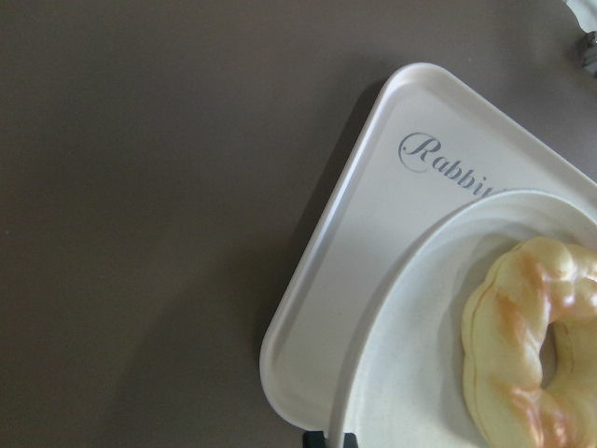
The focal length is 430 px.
Find the depth of point (211,350). Use centimetres. Leave out the unit. -> 23.4
Point (198,109) nearer to the lens than point (494,228)? Write 1 for yes and 0 for no. -> 0
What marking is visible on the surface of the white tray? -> The tray bears grey, decorative lettering that begins with a large, ornate letter R.
How much distance separates the camera from the white plate seen at (392,309)? Use centimetres. Leave out the unit. -> 18.1
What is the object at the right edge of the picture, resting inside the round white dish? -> It is a ring-shaped piece of bread or pastry resembling a donut.
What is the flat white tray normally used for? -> Carrying or serving items
